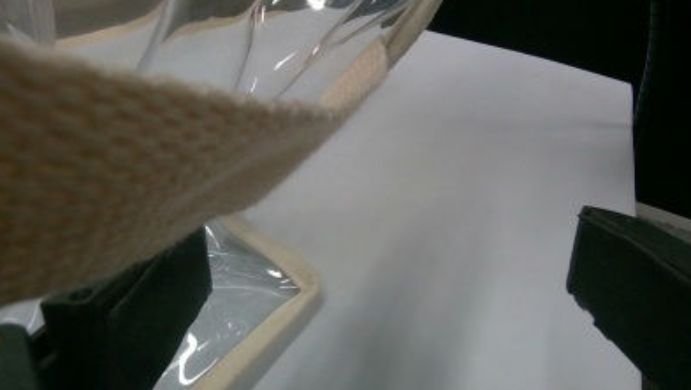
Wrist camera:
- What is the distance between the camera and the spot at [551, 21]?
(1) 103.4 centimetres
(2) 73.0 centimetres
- 2
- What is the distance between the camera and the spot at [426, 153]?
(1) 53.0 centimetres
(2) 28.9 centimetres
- 2
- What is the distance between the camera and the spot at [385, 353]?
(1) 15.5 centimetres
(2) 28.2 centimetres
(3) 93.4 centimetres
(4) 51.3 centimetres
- 1
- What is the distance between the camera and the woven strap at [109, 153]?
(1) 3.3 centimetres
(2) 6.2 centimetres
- 1
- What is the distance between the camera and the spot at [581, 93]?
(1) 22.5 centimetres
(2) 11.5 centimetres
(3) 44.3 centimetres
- 3
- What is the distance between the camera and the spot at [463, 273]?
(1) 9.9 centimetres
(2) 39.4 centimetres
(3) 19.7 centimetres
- 3
